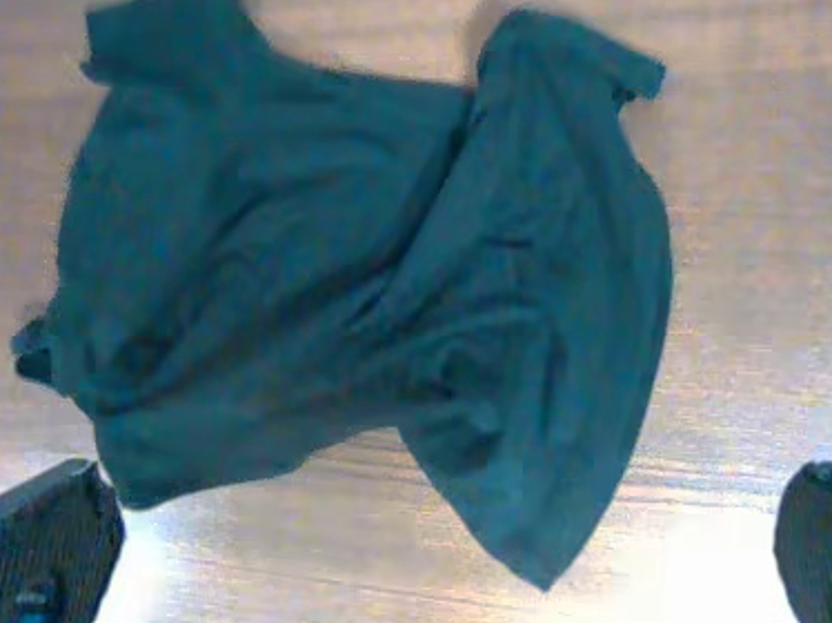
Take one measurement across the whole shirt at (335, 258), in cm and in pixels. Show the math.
Actual size: about 44.8 cm
Edges: (64, 205), (667, 324)
Apparent size = sqrt((667 - 64)^2 + (324 - 205)^2) = 615 px
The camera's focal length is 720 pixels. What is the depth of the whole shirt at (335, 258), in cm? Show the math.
Depth = focal length * actual size / apparent size = 720 * 44.8 / 615 = 52.4 cm
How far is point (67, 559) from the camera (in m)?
0.086
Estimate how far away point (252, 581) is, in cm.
47.7
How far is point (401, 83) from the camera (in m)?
0.513
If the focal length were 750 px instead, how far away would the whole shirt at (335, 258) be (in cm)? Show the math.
Depth = focal length * actual size / apparent size = 750 * 44.8 / 615 = 54.6 cm
